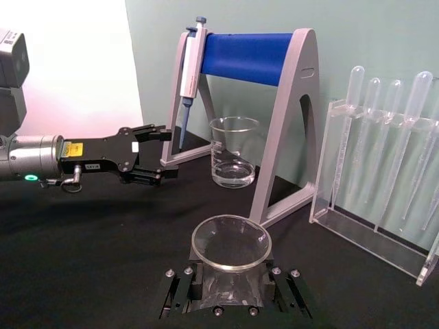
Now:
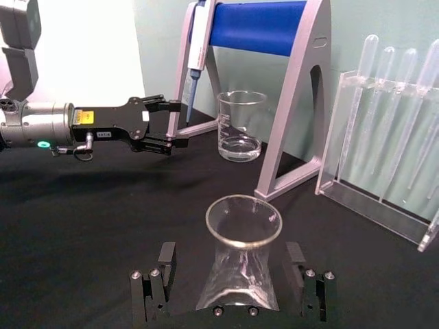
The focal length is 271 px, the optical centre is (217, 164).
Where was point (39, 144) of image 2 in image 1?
[26, 177]
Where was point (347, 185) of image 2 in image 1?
[342, 212]
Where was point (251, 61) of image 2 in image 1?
[244, 87]
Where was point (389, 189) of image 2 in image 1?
[385, 218]
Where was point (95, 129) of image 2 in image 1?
[83, 162]
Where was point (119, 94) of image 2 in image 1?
[119, 117]
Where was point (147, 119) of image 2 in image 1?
[136, 150]
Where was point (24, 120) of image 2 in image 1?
[11, 155]
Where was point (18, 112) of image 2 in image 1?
[5, 147]
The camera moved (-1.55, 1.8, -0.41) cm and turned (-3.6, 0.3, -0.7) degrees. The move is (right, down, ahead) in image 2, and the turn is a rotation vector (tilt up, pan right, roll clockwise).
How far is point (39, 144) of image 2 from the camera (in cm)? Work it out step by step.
Same point in image 1: (26, 177)
Lens distortion: small
With the camera's turn undone = (26, 177) rotated by (3.6, -0.3, 0.7) degrees = (24, 158)
Parallax in x = 24 − 39 = -15 px
Pixels from centre = 24 − 217 = -193 px
Depth = (focal length × move right − pixels from centre × move ahead) ÷ parallax = (271 × (-1.55) − (-193) × (-0.41)) ÷ (-15) = (-420.05 − 79.13) ÷ (-15) = -499.18 ÷ (-15) = 33.3 cm
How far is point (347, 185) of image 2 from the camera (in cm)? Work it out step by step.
Same point in image 1: (342, 212)
Lens distortion: small
With the camera's turn undone = (342, 212) rotated by (3.6, -0.3, 0.7) degrees = (339, 196)
Parallax in y = 196 − 185 = 11 px
Pixels from centre = 196 − 164 = 32 px
Depth = (focal length × move down − pixels from centre × move ahead) ÷ parallax = (271 × 1.8 − 32 × (-0.41)) ÷ 11 = (487.8 − (-13.12)) ÷ 11 = 500.92 ÷ 11 = 45.5 cm
